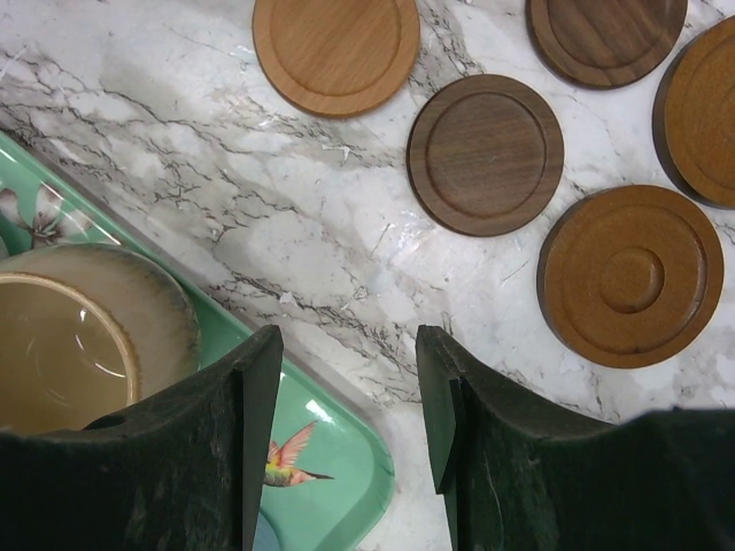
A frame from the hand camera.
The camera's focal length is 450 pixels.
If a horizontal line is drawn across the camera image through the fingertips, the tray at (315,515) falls below it.
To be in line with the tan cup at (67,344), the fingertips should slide 150 millimeters to the left.
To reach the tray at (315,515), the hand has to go left.
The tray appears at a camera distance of 282 millimeters.
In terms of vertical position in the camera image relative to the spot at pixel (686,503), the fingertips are further up.
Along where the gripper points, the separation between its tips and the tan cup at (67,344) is 43 millimeters.
